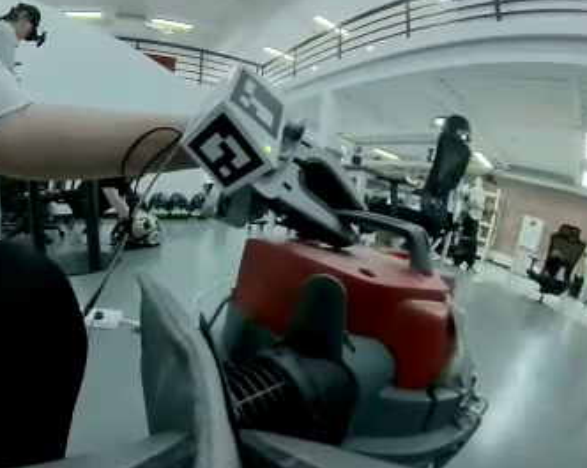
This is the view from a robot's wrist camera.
> What's the camera depth reading for the spot at pixel column 304, row 304, in mm? Number only.
158
> At what distance from the camera does the red vacuum cleaner at column 366, row 299 appear, in mm? Number only.
182
> how far behind the spot at pixel column 92, row 200, depth-wise, is the spot at pixel column 156, row 226, in mm? Number only.
808
> How do the spot at pixel column 177, row 294 and the spot at pixel column 144, row 98 compare, which is closer to the camera?
spot at pixel column 177, row 294
> How far from the camera would you say the spot at pixel column 128, row 392 is, in mm? Number only.
475
> I want to know how far the spot at pixel column 112, row 419 is from the camera. Give it in mm. Number only.
388
